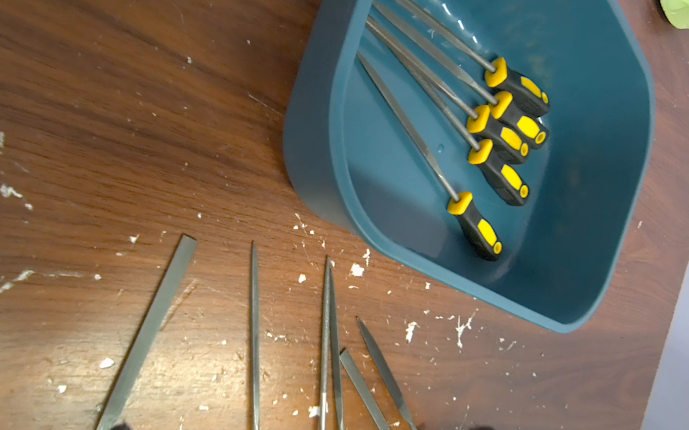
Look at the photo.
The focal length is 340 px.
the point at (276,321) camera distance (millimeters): 186
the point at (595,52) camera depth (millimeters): 249
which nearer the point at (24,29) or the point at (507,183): point at (24,29)
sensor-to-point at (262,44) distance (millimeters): 168
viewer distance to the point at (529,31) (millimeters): 243
